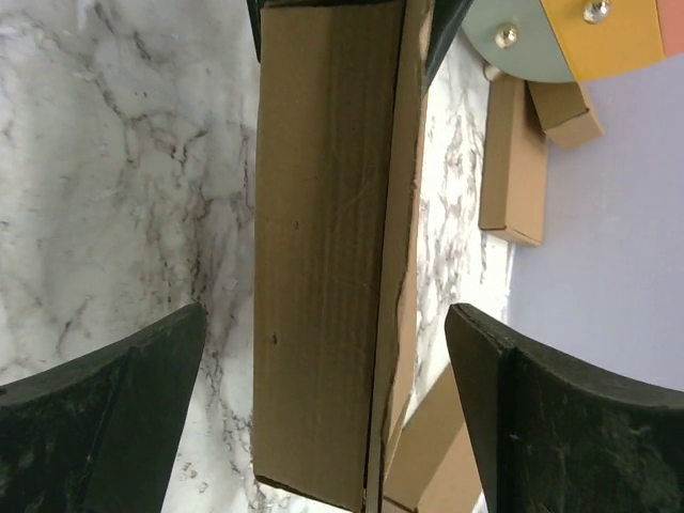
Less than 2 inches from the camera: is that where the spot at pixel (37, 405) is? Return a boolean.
False
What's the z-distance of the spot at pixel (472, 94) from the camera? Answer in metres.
0.490 metres.
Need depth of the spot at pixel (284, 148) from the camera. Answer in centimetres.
13.4 centimetres.
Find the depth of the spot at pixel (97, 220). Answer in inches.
8.0 inches.
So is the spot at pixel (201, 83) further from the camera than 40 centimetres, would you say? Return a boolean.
False
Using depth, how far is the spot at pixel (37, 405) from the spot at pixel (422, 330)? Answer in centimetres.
38.2 centimetres.
